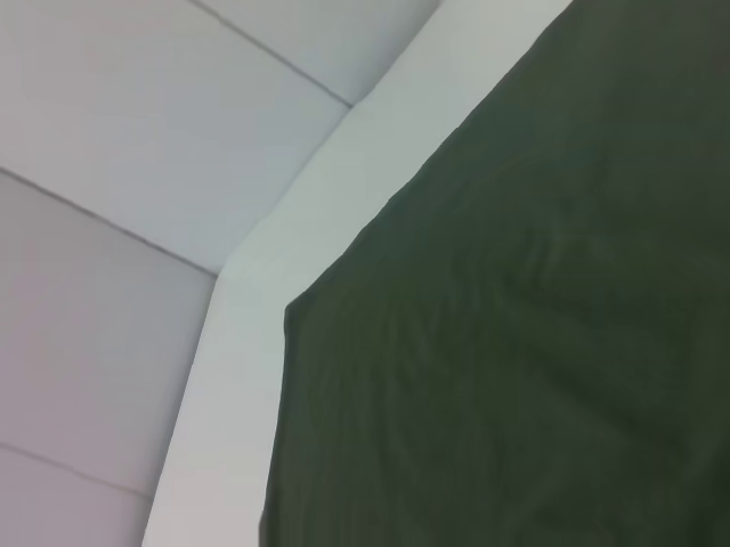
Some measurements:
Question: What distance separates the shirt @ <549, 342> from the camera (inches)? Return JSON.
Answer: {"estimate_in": 14.7}

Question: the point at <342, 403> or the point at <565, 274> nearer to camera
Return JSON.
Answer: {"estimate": "point at <565, 274>"}

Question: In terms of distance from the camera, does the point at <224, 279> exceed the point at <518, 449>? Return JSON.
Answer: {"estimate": true}

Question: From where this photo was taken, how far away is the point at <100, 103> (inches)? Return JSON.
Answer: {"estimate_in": 37.5}

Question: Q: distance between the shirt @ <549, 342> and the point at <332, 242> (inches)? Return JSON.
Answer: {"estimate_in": 16.4}

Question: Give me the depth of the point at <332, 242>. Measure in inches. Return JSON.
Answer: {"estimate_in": 29.9}

